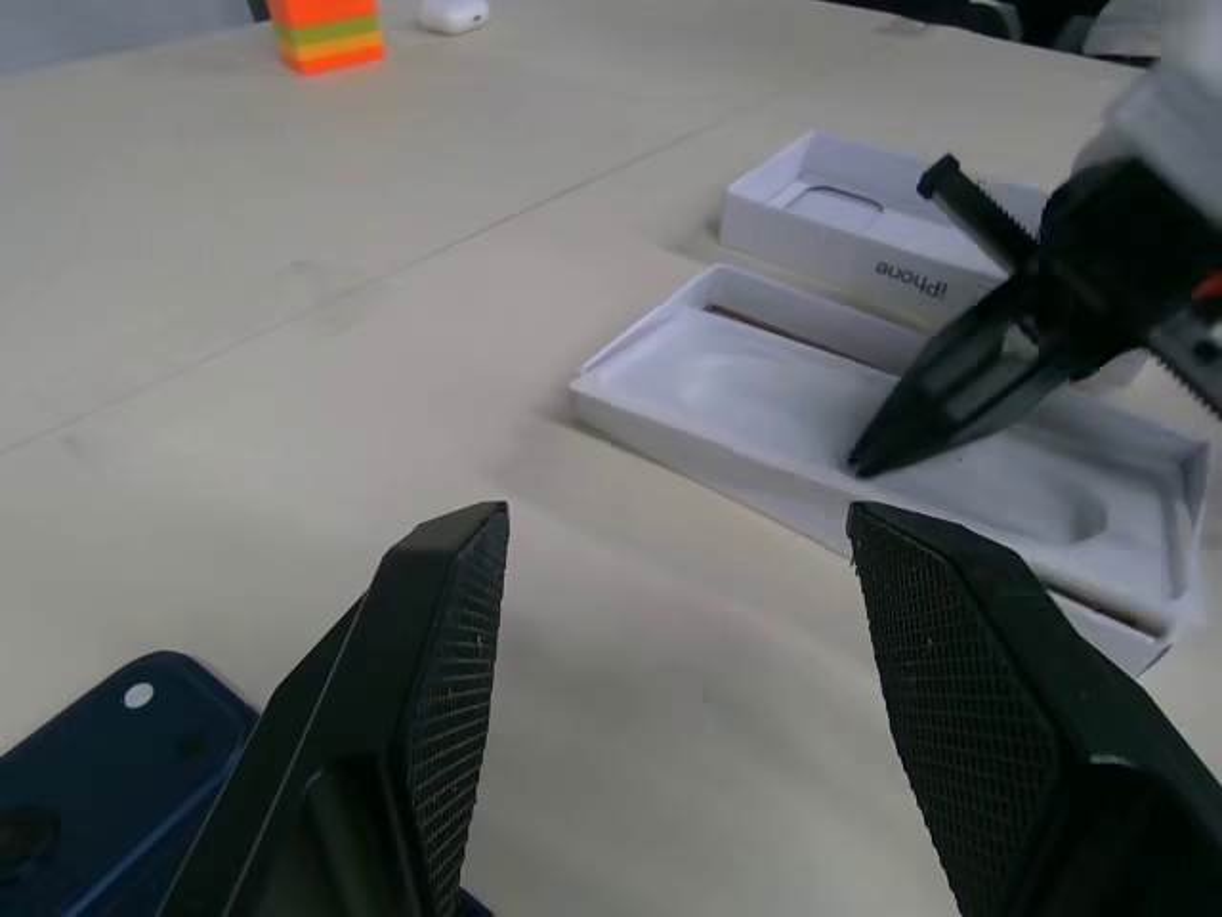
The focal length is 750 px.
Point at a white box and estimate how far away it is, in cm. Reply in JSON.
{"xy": [1089, 488], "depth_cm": 22.3}
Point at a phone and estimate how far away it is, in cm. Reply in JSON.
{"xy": [100, 830], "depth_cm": 14.3}
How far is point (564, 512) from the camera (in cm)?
21.2
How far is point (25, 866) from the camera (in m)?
0.136
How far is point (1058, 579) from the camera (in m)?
0.189
